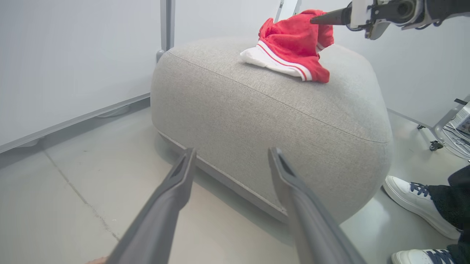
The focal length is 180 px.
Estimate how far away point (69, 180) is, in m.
0.472
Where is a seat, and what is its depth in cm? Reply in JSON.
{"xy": [275, 121], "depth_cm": 31.7}
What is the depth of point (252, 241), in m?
0.434
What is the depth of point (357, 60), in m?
0.647
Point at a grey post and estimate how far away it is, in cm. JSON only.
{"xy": [167, 25], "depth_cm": 69.2}
